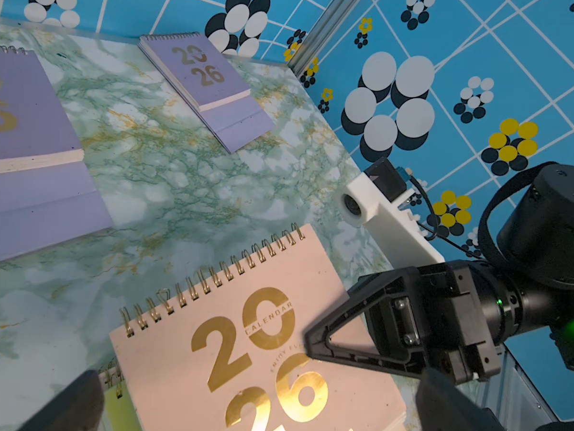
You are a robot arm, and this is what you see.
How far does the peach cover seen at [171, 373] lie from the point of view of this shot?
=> 18.6 centimeters.
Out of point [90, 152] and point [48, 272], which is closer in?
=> Point [48, 272].
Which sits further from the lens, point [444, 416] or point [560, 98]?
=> Point [560, 98].
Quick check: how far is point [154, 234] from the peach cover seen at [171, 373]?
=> 17.6 centimeters.
